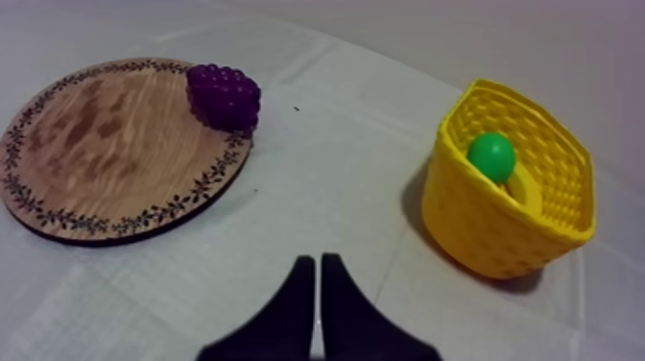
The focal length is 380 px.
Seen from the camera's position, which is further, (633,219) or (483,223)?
(633,219)

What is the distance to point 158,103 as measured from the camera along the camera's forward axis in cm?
40.1

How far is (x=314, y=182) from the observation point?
0.374 meters

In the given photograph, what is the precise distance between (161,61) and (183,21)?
0.161 m

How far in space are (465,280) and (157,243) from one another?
27.7cm

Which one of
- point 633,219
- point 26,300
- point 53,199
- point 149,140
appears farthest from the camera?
point 633,219

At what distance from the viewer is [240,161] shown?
1.163 ft

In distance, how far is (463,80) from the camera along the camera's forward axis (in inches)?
23.04

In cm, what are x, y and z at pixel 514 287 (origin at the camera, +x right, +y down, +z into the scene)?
(18.5, 10.7, 33.7)

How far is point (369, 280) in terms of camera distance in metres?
0.309

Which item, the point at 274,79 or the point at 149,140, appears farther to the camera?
the point at 274,79

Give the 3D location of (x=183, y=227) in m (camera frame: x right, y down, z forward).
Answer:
(-0.127, 0.038, 0.299)

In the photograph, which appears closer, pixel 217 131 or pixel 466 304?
pixel 466 304

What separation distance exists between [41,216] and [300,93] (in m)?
0.345

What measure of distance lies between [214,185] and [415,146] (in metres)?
0.253

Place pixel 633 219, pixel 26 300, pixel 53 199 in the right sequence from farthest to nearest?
pixel 633 219 > pixel 53 199 > pixel 26 300

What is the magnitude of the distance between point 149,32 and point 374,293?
52.4 centimetres

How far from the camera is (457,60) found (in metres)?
0.572

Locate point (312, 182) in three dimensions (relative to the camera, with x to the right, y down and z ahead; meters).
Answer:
(-0.021, 0.001, 0.373)

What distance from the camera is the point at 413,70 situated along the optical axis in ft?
1.991

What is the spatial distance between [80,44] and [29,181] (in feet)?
0.988

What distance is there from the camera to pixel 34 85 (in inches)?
14.70

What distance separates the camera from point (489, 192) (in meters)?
0.270
